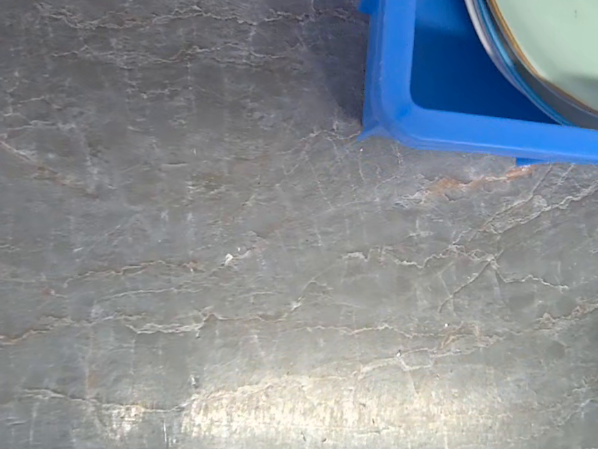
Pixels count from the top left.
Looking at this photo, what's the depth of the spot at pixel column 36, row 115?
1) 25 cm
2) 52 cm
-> 1)
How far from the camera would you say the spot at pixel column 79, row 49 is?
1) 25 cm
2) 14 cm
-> 1)
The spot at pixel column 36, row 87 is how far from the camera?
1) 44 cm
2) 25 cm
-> 2)
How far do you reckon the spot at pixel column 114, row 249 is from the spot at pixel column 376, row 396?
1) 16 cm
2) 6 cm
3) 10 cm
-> 1)
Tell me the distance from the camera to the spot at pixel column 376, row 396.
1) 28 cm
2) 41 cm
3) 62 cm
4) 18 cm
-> 1)
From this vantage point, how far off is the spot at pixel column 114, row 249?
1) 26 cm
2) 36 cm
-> 1)
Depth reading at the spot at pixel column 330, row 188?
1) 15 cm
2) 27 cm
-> 2)
